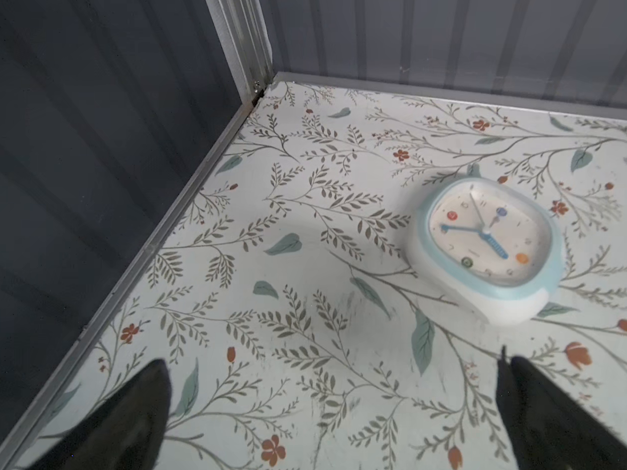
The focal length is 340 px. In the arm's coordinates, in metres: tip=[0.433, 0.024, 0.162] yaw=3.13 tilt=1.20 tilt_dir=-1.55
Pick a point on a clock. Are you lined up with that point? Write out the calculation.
Clock: at (487, 242)
Where the gripper would land, going straight down: (356, 450)
Gap right in the image ≈ 0.102 m
Gap up in the image ≈ 0.107 m
Image right, in the arm's axes = (cos(yaw), sin(yaw)) = (cos(3.13), sin(3.13)) = (-1.000, 0.012)
Image up, in the arm's axes = (-sin(yaw), cos(yaw)) = (-0.012, -1.000)
Move = gap right * image right + gap up * image up = 0.102 * (-1.000, 0.012) + 0.107 * (-0.012, -1.000) = (-0.103, -0.106) m
Goal = tip + move = (0.433, 0.024) + (-0.103, -0.106) = (0.330, -0.082) m
Length of the move = sqrt((-0.103)^2 + (-0.106)^2) = 0.148 m
Lined up (within 0.02 m)? 0.148 >= 0.02, so no
